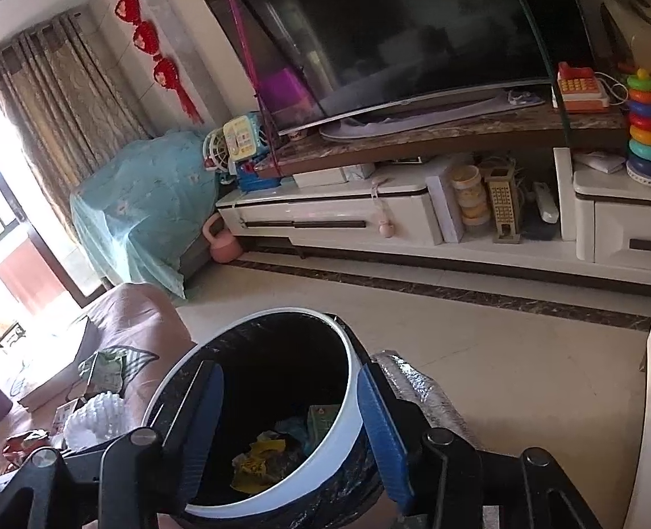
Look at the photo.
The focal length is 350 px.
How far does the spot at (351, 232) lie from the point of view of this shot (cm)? 121.2 cm.
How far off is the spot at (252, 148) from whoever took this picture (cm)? 146.5 cm.
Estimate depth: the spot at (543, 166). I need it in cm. 91.7 cm.
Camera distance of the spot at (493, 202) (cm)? 87.9 cm.
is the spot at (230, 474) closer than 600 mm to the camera Yep.
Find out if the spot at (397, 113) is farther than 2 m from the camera Nope.
